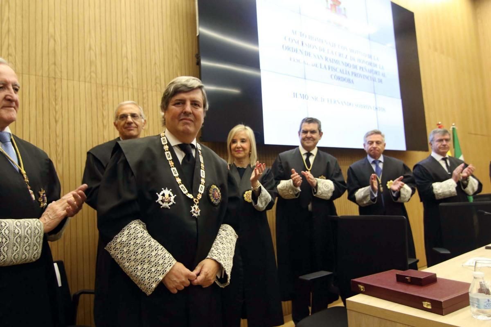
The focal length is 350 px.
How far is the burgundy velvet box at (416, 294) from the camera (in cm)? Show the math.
Opposite edges: (360, 277), (468, 305)
Physical size ≈ 37.4 cm
Size in pixels = sqrt((468 - 360)^2 + (305 - 277)^2) = 112 px
Distance = focal length * physical size / size in pixels = 350 * 37.4 / 112 = 116.9 cm
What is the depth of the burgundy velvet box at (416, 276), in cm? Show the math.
Opposite edges: (395, 274), (436, 281)
Physical size ≈ 14.9 cm
Size in pixels = sqrt((436 - 395)^2 + (281 - 274)^2) = 42 px
Distance = focal length * physical size / size in pixels = 350 * 14.9 / 42 = 124.2 cm
